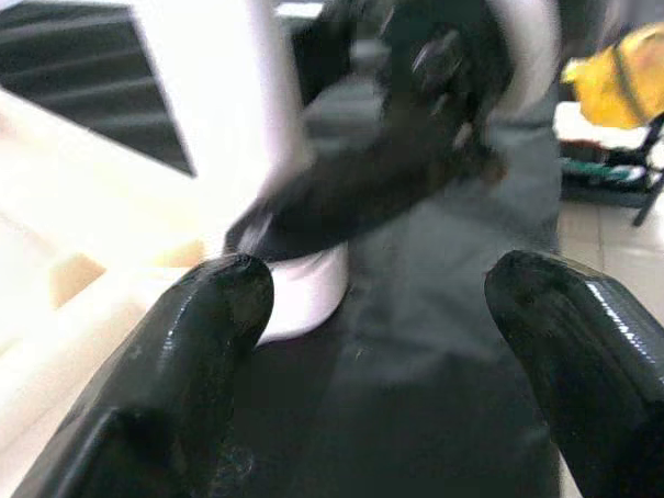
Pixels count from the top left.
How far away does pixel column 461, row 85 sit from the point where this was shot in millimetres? 127 millimetres.
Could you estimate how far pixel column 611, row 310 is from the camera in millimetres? 64 millimetres.
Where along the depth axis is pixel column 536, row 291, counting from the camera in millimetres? 79 millimetres.
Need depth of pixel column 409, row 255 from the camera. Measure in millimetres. 164 millimetres.
